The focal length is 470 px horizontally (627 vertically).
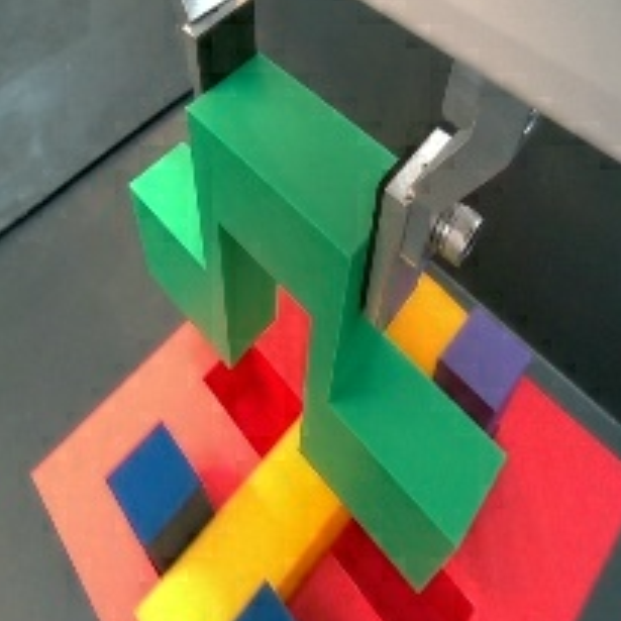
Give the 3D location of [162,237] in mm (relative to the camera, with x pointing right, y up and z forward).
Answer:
(-65, 24, 203)

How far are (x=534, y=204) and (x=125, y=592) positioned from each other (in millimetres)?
291

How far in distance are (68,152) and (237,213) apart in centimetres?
35.7

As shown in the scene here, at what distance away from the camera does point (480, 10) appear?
0.225 feet

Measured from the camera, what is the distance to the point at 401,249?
0.12 m

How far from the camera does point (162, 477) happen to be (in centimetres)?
19.4

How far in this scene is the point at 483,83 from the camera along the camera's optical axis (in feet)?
0.30

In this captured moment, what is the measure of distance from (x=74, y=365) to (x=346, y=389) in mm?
262

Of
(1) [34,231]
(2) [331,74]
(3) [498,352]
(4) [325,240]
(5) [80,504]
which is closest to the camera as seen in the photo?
(4) [325,240]

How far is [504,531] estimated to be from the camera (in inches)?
9.41

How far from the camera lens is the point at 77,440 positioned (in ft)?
0.85

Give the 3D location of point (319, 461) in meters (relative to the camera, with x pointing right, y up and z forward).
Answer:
(0.003, -0.046, 0.193)

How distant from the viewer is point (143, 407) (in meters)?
0.27

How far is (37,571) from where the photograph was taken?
279 mm

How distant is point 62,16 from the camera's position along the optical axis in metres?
0.43

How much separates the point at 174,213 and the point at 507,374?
156 millimetres

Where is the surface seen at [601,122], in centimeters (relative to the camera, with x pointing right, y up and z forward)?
(3.8, 1.9, 6.5)

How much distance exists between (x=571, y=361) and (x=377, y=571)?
0.18 metres

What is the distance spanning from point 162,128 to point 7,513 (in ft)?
0.97

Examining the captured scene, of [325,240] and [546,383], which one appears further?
[546,383]

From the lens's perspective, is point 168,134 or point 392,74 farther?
point 168,134

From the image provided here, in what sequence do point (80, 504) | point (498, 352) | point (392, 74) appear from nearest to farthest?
point (498, 352) → point (80, 504) → point (392, 74)

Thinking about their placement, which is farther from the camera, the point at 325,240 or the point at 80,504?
the point at 80,504
